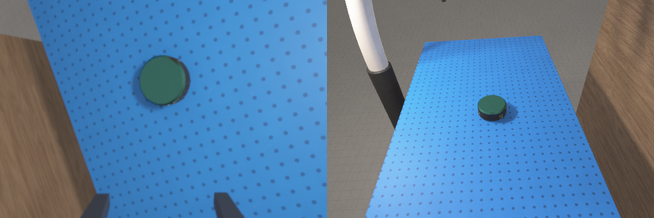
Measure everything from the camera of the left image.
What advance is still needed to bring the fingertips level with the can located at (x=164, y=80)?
About 29.3 centimetres.
